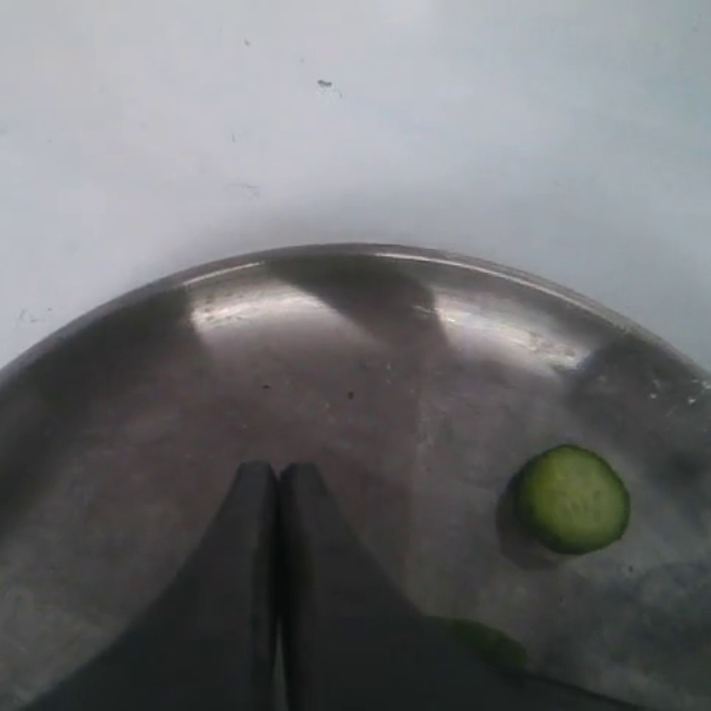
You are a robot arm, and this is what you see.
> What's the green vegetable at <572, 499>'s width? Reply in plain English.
roughly 2.7cm
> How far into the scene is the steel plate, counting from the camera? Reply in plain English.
Roughly 20.0cm from the viewpoint.
